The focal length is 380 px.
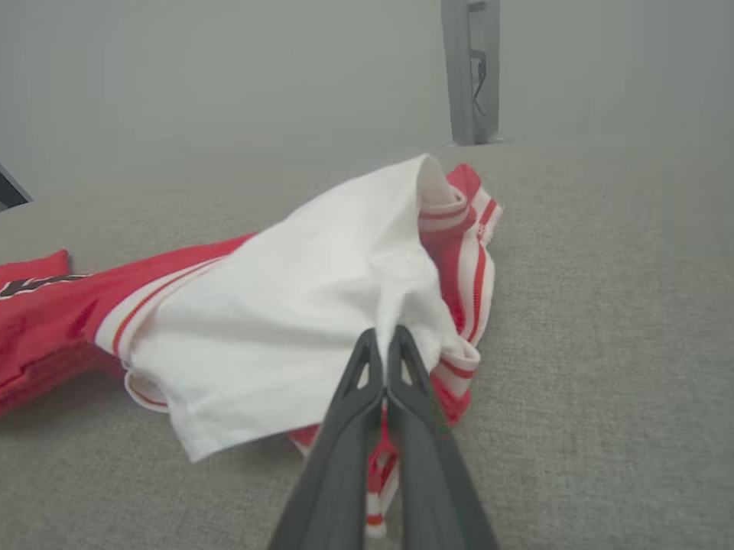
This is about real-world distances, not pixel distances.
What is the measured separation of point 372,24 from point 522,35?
0.655ft

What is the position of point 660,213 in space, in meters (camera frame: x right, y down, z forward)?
(0.161, -0.034, 0.202)

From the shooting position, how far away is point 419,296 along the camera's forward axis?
107 mm

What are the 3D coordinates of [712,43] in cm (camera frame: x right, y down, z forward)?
(42.5, -28.6, 45.3)

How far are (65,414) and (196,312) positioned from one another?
126 mm

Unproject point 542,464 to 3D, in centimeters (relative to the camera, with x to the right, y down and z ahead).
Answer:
(5.9, 6.3, 11.9)

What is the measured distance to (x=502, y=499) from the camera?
115mm

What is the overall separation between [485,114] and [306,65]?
27.9cm

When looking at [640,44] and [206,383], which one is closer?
[206,383]

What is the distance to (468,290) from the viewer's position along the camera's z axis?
0.495 ft

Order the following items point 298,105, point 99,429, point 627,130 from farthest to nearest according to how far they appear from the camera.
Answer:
point 298,105 → point 627,130 → point 99,429

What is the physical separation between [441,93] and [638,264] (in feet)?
1.57

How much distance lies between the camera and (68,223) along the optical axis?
0.39 m

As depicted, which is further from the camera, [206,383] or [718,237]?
[718,237]

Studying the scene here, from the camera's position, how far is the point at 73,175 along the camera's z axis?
846 mm

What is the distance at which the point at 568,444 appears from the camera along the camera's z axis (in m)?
0.12

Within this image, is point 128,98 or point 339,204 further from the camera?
point 128,98

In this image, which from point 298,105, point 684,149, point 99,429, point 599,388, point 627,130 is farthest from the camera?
point 298,105

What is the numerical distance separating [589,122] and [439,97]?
0.22m

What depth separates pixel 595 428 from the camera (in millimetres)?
124

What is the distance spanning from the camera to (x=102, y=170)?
0.82 m

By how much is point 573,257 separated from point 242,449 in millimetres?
178

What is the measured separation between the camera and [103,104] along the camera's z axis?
71.2 cm
